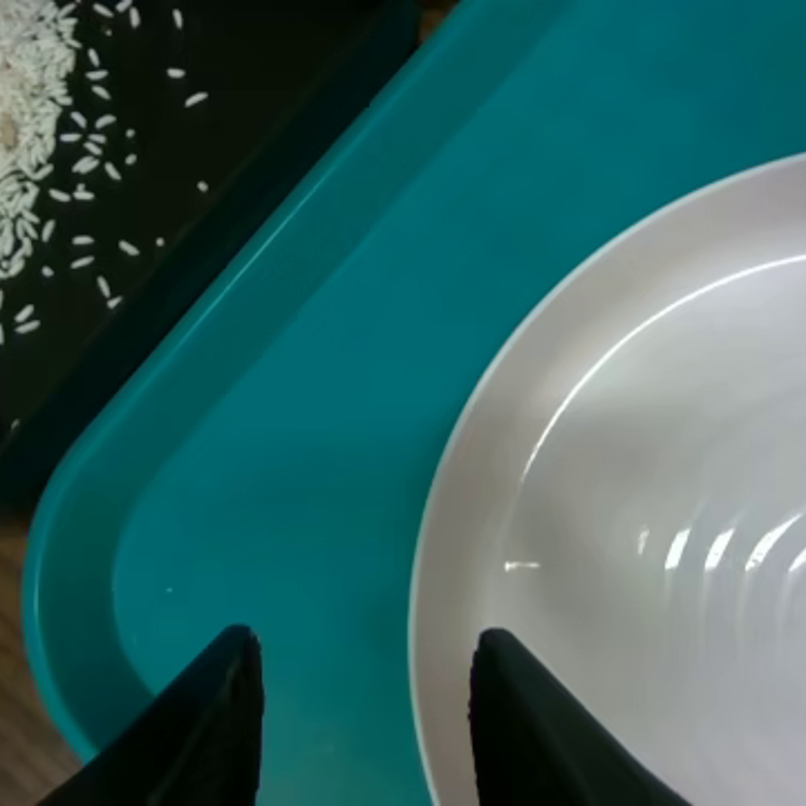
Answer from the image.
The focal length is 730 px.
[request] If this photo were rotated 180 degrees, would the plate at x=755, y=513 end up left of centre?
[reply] yes
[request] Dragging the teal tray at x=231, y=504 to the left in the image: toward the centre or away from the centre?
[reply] away from the centre
